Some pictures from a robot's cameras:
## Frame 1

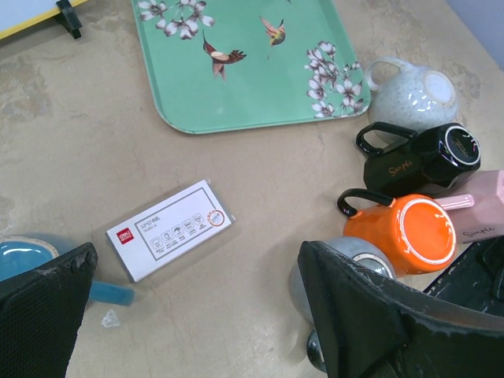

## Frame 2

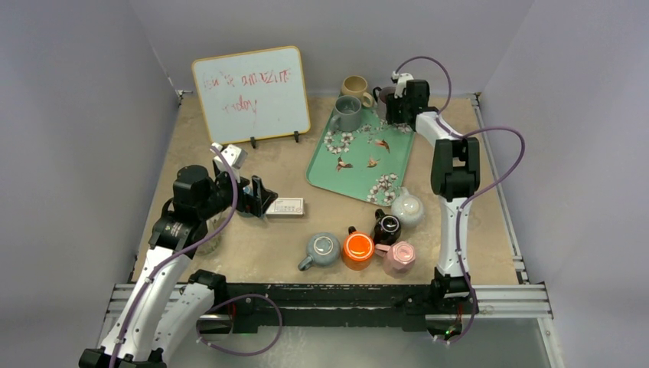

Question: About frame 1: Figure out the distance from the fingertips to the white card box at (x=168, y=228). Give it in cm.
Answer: approx. 18.5 centimeters

